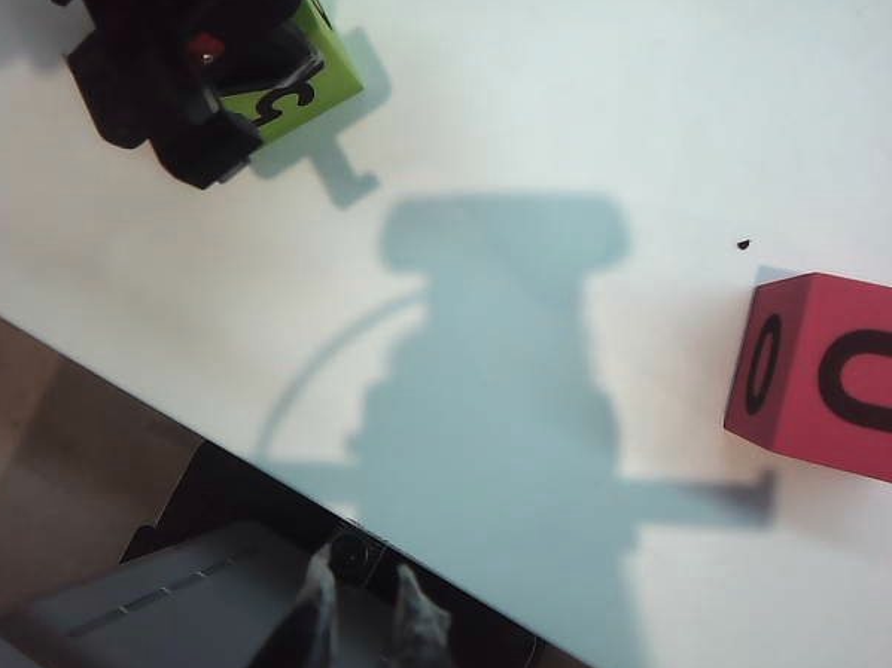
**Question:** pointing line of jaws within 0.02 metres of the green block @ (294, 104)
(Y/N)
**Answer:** N

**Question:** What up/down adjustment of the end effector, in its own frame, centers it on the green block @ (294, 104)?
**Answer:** 0.022 metres up

